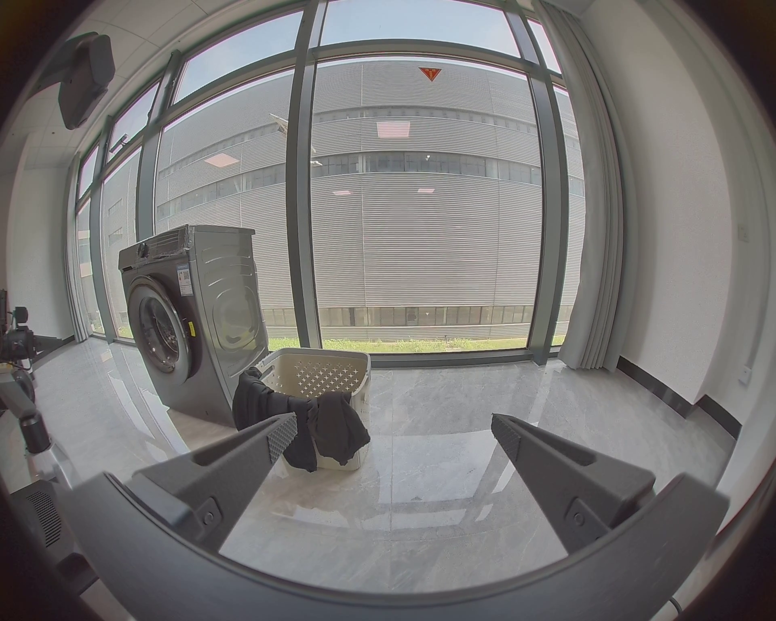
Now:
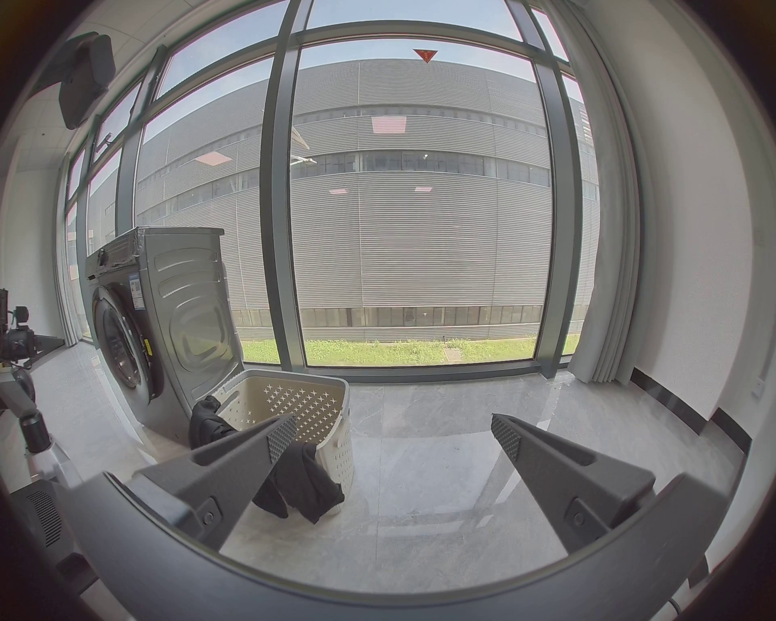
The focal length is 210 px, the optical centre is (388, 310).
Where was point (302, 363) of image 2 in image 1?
[319, 350]
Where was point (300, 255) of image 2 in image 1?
[320, 254]
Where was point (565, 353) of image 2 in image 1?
[554, 344]
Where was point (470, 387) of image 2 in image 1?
[469, 371]
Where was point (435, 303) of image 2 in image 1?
[437, 296]
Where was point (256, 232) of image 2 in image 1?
[279, 233]
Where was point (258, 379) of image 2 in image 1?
[290, 355]
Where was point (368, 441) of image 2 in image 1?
[381, 413]
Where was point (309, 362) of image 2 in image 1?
[325, 349]
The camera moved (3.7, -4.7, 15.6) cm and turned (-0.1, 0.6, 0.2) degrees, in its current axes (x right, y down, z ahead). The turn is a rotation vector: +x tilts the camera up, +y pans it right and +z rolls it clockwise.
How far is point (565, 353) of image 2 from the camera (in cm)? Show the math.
Same point in image 1: (554, 344)
Lens distortion: too large to triangulate
Depth by eye ≈ 110.8 cm
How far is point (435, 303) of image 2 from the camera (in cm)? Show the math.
Same point in image 1: (437, 296)
Lens distortion: small
With the camera's turn undone = (437, 296) rotated by (0.1, -0.6, -0.2) degrees = (435, 295)
Parallax in y = 295 − 303 = -8 px, too small to triangulate
Depth by eye ≈ 107.7 cm
